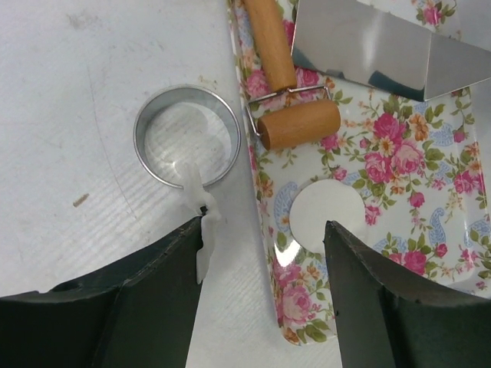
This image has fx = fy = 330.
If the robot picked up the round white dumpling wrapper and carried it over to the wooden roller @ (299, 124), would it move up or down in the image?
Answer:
Up.
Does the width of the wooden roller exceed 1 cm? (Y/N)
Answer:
Y.
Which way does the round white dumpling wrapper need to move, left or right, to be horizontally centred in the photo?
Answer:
Left.
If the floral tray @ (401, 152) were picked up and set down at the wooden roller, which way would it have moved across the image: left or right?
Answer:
Left.
